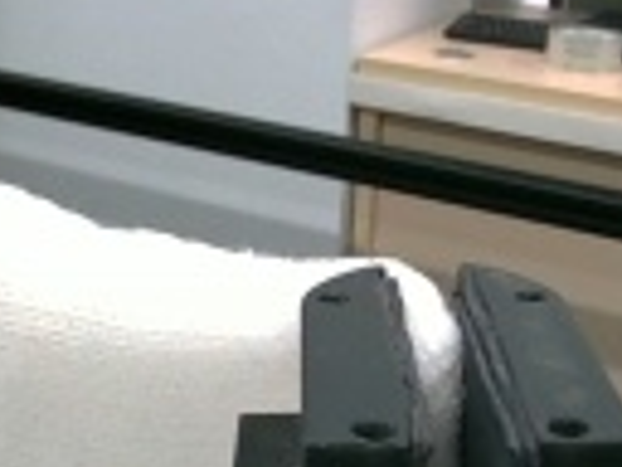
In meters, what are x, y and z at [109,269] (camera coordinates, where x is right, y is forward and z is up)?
(-0.028, 0.148, -0.005)

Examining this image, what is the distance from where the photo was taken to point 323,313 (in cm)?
9.8

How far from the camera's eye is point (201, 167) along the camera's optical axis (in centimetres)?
158.2

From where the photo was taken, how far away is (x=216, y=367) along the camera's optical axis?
0.426ft

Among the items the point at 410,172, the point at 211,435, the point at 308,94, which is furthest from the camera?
the point at 308,94

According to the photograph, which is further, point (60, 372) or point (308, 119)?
point (308, 119)

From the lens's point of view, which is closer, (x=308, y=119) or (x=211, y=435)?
(x=211, y=435)

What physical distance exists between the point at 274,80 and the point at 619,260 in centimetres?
52.2

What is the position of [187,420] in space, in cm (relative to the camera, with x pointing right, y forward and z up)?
(-1.6, 13.5, -2.4)

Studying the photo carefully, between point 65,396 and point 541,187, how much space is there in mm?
900

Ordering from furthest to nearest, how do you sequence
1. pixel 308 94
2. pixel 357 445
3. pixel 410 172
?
1. pixel 308 94
2. pixel 410 172
3. pixel 357 445

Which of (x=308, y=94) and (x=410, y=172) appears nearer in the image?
(x=410, y=172)

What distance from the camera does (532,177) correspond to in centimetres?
103.0

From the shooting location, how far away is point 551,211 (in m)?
1.003

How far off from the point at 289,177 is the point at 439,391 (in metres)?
1.416

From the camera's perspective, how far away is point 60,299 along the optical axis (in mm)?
146

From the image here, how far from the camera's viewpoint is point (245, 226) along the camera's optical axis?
5.159ft

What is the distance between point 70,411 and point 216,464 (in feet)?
0.080

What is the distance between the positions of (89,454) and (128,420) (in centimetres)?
1.0

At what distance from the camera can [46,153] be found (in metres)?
1.720

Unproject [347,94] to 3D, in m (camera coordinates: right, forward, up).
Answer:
(0.050, 1.421, 0.184)

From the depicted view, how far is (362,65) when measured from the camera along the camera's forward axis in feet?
4.633

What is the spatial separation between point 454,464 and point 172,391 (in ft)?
0.158
